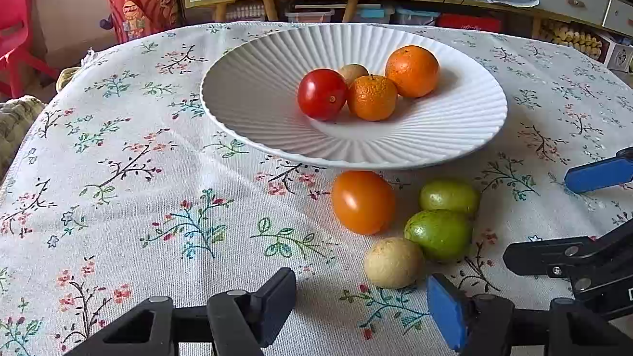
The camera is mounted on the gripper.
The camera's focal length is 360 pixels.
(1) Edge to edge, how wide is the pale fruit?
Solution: 28 millimetres
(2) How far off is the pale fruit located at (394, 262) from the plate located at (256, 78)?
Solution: 178 millimetres
